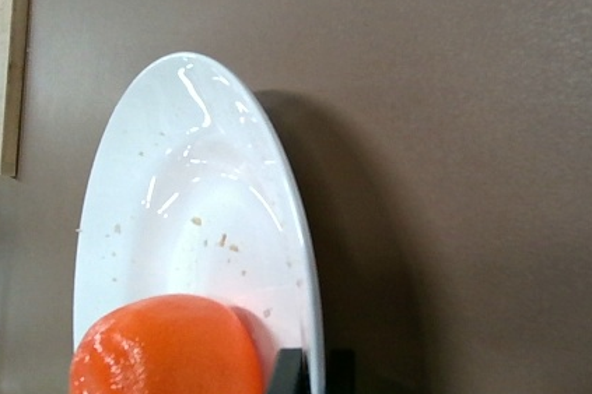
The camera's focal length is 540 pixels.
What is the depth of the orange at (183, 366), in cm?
18.8
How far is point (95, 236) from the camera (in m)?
0.284
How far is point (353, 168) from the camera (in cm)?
18.3
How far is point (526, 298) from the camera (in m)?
0.134
